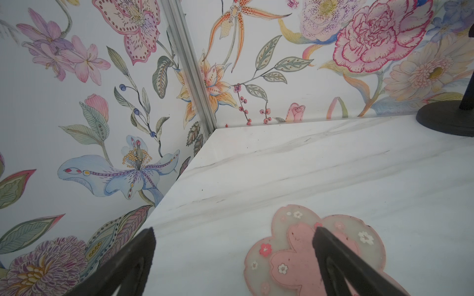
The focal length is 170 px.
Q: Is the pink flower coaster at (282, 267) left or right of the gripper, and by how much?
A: It's 5.5 centimeters right.
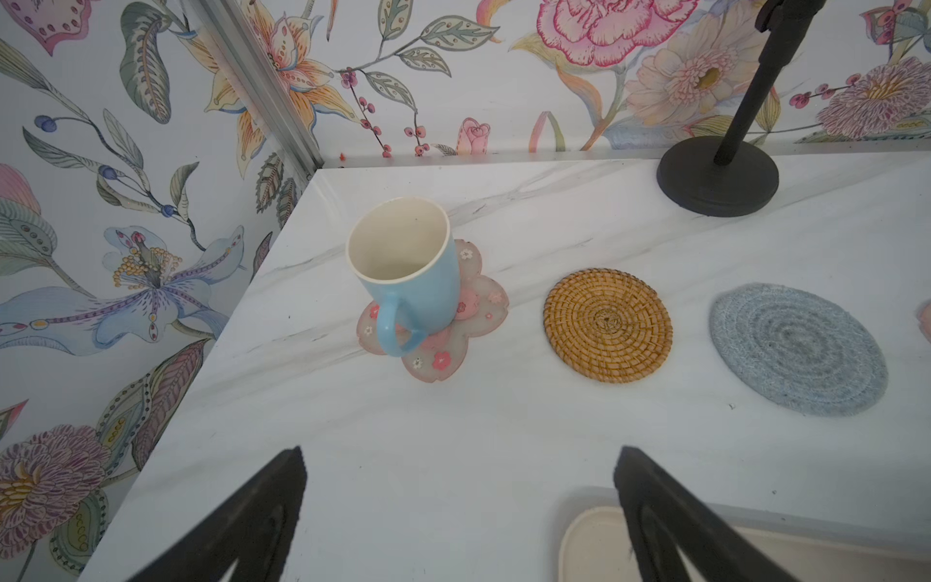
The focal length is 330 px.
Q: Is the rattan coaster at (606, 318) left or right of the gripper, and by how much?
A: It's 13.6 centimeters right.
